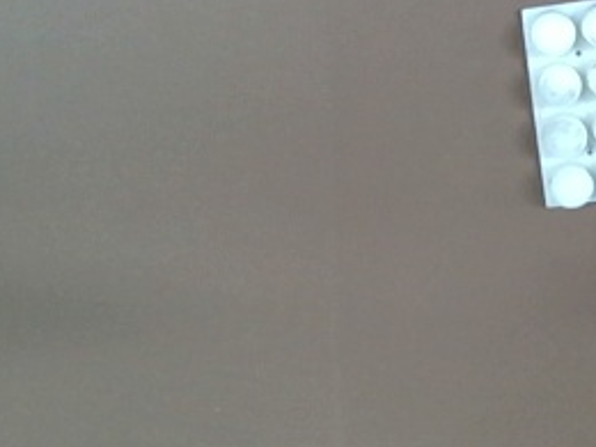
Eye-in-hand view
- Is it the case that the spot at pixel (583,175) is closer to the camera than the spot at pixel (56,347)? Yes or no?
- yes
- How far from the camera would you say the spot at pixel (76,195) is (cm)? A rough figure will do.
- 61 centimetres
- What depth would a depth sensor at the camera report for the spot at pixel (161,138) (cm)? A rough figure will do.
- 58 centimetres
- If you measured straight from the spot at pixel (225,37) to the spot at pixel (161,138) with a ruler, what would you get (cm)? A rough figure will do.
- 8 centimetres
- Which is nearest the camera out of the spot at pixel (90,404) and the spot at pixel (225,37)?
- the spot at pixel (225,37)
